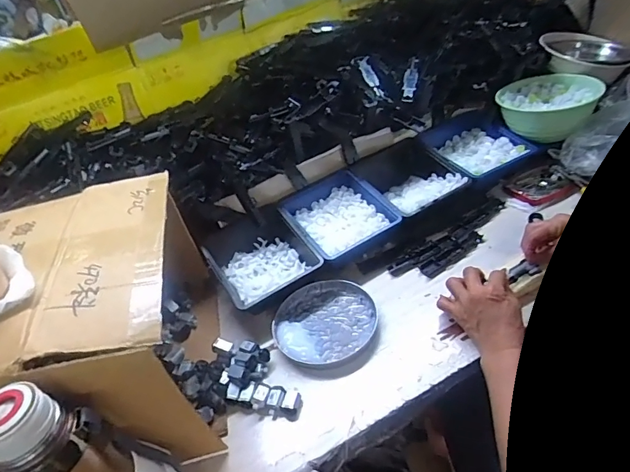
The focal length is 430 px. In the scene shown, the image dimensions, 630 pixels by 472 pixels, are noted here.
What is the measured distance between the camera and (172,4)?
29.08 inches

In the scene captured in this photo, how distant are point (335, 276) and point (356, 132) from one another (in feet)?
0.842

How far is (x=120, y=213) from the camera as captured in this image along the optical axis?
53.0 cm

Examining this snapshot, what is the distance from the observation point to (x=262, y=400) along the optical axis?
1.716ft

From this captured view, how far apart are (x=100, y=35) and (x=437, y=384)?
29.52 inches

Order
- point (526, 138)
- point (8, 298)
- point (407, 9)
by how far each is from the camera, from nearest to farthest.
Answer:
point (8, 298)
point (526, 138)
point (407, 9)

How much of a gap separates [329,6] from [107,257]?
2.265 feet

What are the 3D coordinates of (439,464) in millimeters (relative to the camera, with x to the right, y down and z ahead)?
(280, 514, 975)

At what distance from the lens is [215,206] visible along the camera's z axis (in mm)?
687

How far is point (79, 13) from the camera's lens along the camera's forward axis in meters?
0.694

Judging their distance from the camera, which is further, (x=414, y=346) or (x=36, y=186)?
(x=36, y=186)

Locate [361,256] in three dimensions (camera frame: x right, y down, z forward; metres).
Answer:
(0.073, 0.033, 0.689)

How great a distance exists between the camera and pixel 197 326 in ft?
2.168

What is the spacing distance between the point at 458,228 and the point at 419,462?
0.594 m

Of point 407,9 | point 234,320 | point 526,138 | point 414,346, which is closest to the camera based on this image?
point 414,346

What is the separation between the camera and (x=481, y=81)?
768 millimetres

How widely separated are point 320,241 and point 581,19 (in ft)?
2.202

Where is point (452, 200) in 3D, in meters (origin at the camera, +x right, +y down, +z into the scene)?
(0.242, -0.062, 0.760)

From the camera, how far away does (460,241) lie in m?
0.676

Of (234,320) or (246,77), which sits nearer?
(234,320)

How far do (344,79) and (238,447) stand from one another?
58.1 centimetres

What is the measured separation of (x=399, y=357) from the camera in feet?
1.803

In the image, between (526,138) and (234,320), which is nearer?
(234,320)
